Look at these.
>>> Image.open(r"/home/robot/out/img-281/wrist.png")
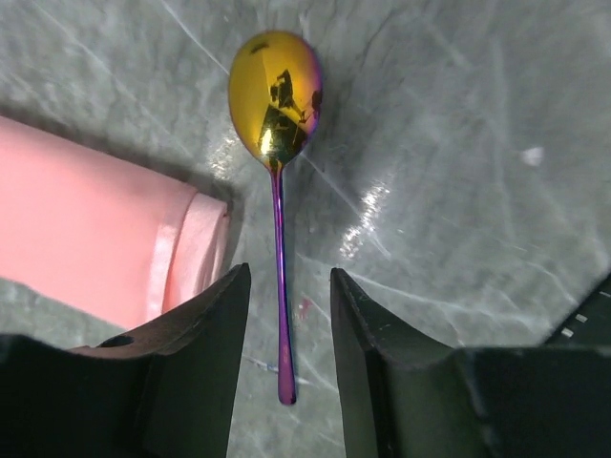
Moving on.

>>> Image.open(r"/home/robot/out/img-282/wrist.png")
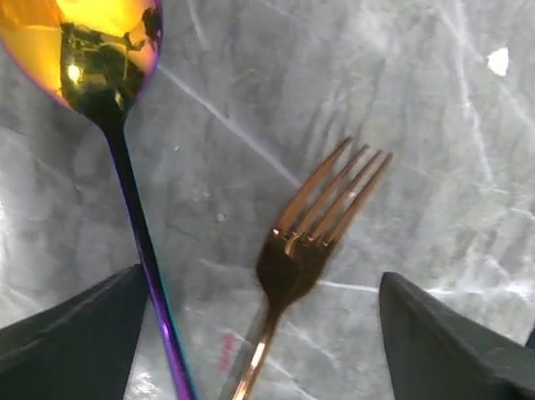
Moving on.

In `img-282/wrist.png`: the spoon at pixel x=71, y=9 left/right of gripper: Left.
